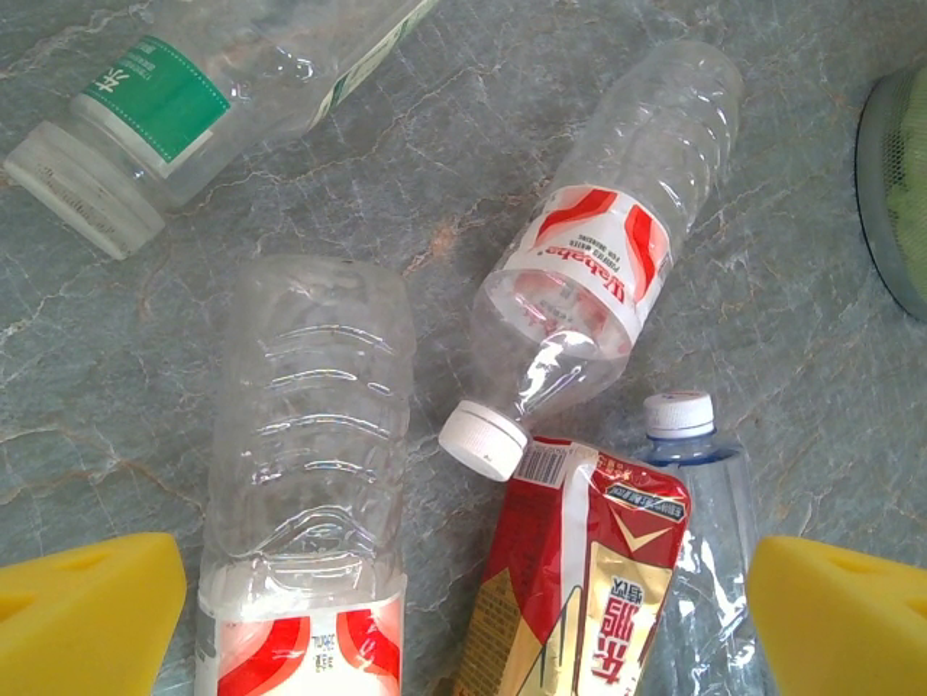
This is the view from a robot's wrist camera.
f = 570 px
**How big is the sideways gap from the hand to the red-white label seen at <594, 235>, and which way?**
5.0 centimetres right.

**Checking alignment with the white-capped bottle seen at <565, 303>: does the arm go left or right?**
Right.

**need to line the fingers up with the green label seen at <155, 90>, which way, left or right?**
Left.

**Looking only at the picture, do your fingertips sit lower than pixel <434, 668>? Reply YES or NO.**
NO.

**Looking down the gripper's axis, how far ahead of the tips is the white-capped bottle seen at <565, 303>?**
13.7 centimetres.

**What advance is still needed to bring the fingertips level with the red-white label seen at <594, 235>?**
15.0 centimetres.

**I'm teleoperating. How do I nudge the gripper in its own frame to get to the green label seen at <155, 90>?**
9.0 centimetres left, 6.8 centimetres up and 10.8 centimetres forward.

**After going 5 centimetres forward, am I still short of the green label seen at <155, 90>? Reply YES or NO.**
YES.

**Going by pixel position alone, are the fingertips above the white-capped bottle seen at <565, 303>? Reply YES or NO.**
NO.

